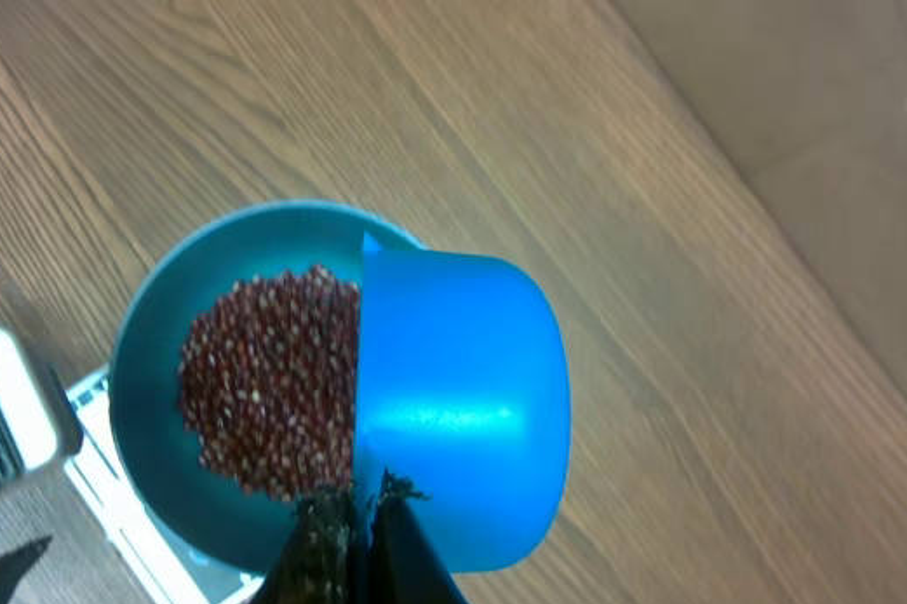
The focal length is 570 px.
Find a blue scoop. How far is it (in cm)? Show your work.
Location: (465, 399)
Opposite edges: (358, 402), (568, 413)
Size in pixels = √((568 − 358)² + (413 − 402)²) = 210 px
True size ≈ 3.8 cm
Depth = focal length × true size / size in pixels = 570 × 3.8 / 210 = 10.3 cm
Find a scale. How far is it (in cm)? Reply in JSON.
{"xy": [197, 589], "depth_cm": 31.4}
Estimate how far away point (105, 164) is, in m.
0.35
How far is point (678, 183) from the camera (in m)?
0.40
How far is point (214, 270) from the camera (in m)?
0.28
